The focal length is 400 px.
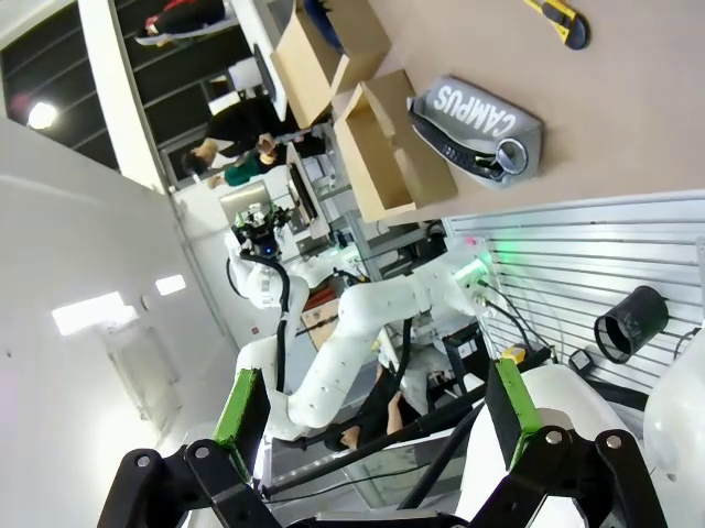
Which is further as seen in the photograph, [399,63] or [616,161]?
[399,63]

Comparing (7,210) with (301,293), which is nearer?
(301,293)

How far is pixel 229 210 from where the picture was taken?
612.7cm

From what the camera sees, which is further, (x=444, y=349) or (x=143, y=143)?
(x=143, y=143)

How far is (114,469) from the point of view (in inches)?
70.96

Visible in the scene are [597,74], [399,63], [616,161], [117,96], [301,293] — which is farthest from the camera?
[117,96]

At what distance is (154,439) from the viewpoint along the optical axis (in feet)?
7.95

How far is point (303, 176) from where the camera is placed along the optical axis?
2389 mm

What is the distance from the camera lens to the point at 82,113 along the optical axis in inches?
193.43

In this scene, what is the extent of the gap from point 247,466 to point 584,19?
411 millimetres

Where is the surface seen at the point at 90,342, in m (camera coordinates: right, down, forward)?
(-1.698, 0.452, 2.203)

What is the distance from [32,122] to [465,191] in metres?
5.48

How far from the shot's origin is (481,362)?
7.383 ft

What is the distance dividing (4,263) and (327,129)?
4.15m

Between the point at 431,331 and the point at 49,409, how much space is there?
2.32 meters

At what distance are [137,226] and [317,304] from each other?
233.8cm

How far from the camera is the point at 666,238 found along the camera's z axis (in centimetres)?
42.3

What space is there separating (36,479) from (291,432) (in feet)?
4.48

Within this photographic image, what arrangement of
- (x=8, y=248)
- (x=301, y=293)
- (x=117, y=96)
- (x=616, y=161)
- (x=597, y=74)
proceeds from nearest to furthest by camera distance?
1. (x=597, y=74)
2. (x=616, y=161)
3. (x=301, y=293)
4. (x=8, y=248)
5. (x=117, y=96)

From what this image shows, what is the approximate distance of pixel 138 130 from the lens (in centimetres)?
520.6

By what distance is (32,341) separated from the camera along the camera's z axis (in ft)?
5.29

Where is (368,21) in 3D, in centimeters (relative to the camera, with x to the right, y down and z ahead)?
(2.9, -45.6, 62.9)

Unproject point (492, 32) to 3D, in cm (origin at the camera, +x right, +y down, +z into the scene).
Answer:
(16.7, -28.6, 39.7)
